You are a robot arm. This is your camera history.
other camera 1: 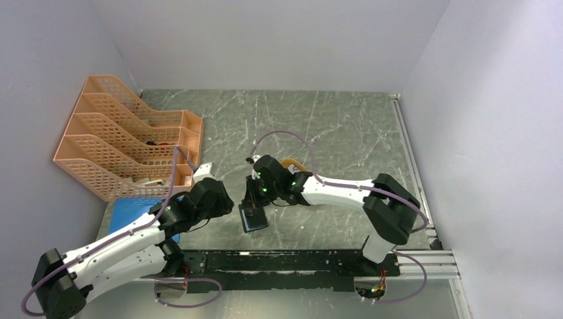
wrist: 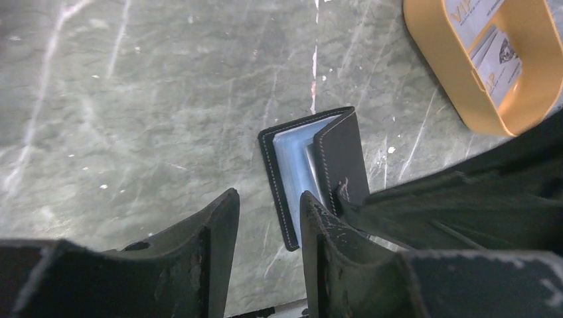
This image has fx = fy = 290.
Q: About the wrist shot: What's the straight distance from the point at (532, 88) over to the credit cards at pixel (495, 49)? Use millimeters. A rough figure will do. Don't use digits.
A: sixty-one millimetres
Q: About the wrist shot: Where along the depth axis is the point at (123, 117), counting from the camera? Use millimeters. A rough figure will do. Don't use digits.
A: one hundred eighty millimetres
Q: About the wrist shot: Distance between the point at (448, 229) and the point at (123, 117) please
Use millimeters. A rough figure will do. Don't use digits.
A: one hundred ninety-two millimetres
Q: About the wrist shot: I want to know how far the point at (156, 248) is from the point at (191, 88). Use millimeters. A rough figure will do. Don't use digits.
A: one hundred forty-three millimetres
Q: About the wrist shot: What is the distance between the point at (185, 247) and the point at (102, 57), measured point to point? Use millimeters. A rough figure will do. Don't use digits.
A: one hundred fifty-two millimetres
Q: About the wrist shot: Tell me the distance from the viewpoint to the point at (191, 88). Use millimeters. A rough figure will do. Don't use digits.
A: one hundred ninety-two millimetres
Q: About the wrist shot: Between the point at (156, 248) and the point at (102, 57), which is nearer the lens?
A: the point at (156, 248)
